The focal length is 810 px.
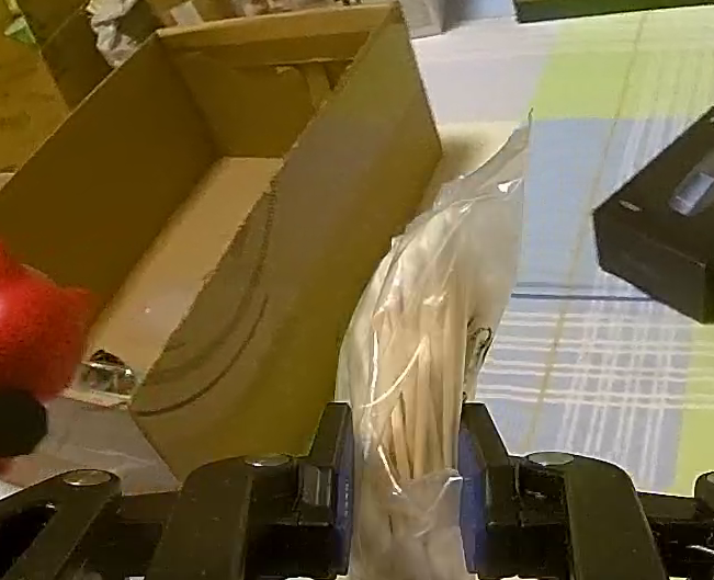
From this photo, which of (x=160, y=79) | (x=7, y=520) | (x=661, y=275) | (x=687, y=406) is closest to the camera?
(x=7, y=520)

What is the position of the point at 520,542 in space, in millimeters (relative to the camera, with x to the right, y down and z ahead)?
(19, 30, 92)

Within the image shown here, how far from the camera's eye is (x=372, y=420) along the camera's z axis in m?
0.132

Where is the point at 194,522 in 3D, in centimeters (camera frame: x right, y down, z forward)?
(-1.7, 2.5, 8.4)

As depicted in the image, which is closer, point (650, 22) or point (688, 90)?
point (688, 90)

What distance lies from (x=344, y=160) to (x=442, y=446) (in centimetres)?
34.7

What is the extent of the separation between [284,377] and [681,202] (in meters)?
0.236

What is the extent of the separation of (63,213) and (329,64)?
0.707 feet

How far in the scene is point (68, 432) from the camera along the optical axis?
1.169ft

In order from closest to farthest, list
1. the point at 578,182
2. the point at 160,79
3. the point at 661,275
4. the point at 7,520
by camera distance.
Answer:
the point at 7,520
the point at 661,275
the point at 578,182
the point at 160,79

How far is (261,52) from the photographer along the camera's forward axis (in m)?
0.582

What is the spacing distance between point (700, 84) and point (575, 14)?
6.42 inches

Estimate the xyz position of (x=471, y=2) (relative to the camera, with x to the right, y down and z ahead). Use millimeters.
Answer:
(110, -280, 761)

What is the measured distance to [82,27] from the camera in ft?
4.399

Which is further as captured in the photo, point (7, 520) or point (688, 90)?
point (688, 90)

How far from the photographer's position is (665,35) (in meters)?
0.626

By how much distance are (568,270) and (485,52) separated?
0.933 feet

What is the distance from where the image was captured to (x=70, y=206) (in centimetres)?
55.0

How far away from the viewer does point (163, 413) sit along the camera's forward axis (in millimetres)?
338

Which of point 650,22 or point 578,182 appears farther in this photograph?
point 650,22

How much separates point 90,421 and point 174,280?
0.259 metres

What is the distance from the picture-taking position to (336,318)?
18.50 inches

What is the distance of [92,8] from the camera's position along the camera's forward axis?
1265mm
